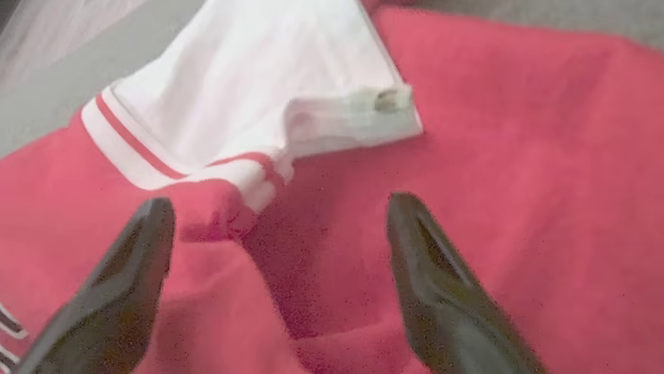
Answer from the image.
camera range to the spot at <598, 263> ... 11 centimeters.
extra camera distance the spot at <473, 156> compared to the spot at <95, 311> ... 6 centimeters.
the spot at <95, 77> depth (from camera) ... 33 centimeters.
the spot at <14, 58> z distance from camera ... 189 centimeters.
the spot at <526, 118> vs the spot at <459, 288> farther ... The spot at <526, 118>.
